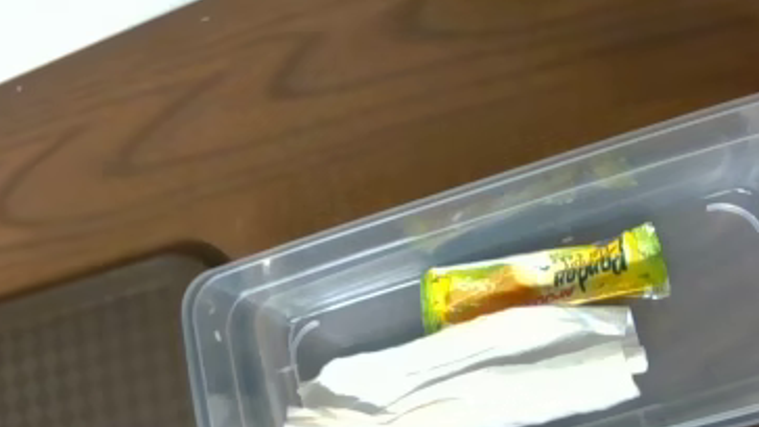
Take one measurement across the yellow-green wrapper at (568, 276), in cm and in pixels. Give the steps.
Actual size ≈ 13.1 cm
Opposite edges: (422, 306), (662, 258)
Apparent size = √((662 - 422)² + (306 - 258)²) = 245 px
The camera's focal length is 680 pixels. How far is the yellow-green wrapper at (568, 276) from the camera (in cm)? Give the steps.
Distance = focal length × actual size / apparent size = 680 × 13.1 / 245 = 36.4 cm
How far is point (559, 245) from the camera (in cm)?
38.7
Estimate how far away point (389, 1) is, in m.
0.455
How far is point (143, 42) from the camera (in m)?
0.505
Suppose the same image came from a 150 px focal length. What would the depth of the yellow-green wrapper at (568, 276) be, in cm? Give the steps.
Distance = focal length × actual size / apparent size = 150 × 13.1 / 245 = 8.0 cm
